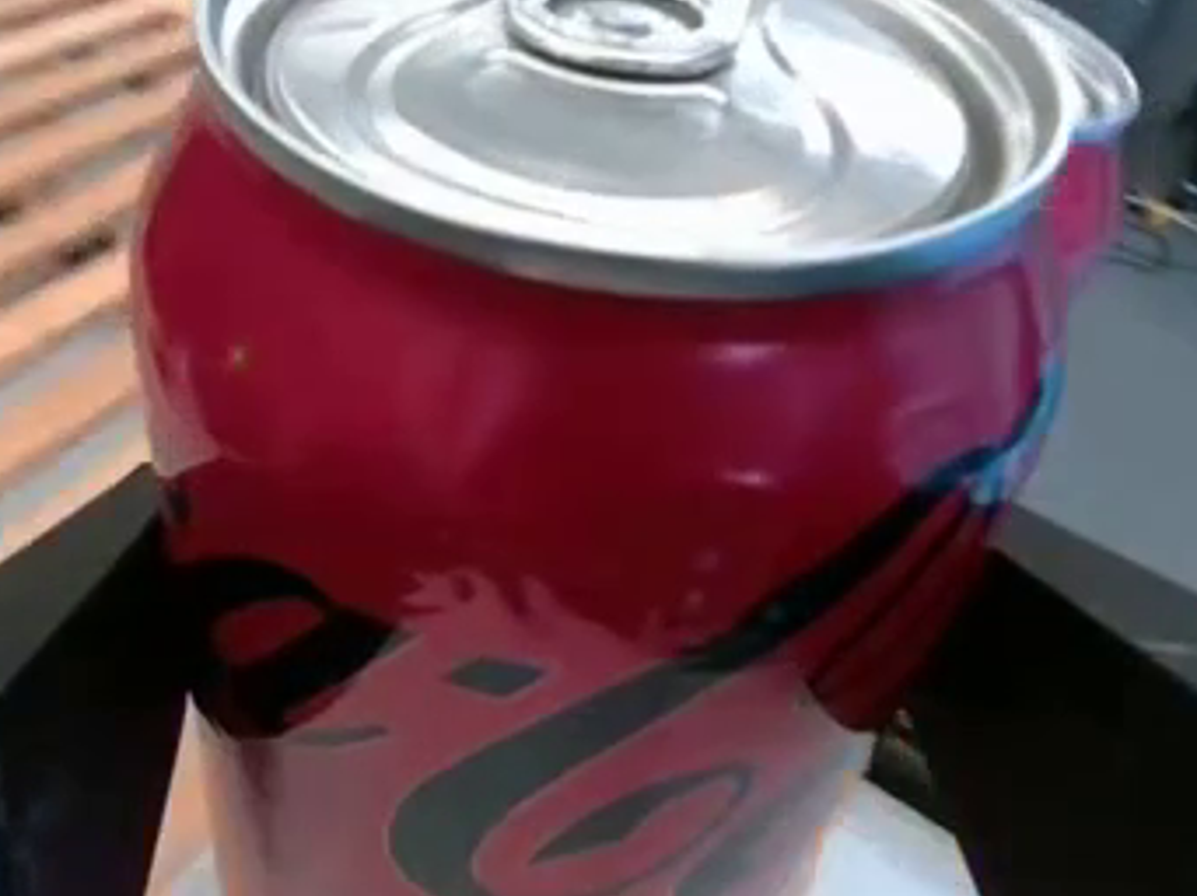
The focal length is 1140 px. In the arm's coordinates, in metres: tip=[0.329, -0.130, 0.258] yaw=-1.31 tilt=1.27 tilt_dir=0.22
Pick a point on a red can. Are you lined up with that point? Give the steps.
Red can: pixel (610, 407)
Going straight down, the gripper lands at: (557, 528)
Gap right in the image ≈ -0.006 m, ignoring height (the point only appears right of the landing spot because of the viewpoint)
Gap up in the image ≈ -0.025 m, ignoring height (the point only appears above the landing spot because of the viewpoint)
Image right, in the arm's axes = (cos(yaw), sin(yaw)) = (cos(-1.31), sin(-1.31)) = (0.258, -0.966)
Image up, in the arm's axes = (-sin(yaw), cos(yaw)) = (0.966, 0.258)
Move = gap right * image right + gap up * image up = -0.006 * (0.258, -0.966) + (-0.025) * (0.966, 0.258) = (-0.026, -0.001) m
New position = tip + move = (0.329, -0.130) + (-0.026, -0.001) = (0.303, -0.131) m
Length of the move = sqrt((-0.026)^2 + (-0.001)^2) = 0.026 m
Lined up (within 0.02 m)? 0.026 >= 0.02, so no
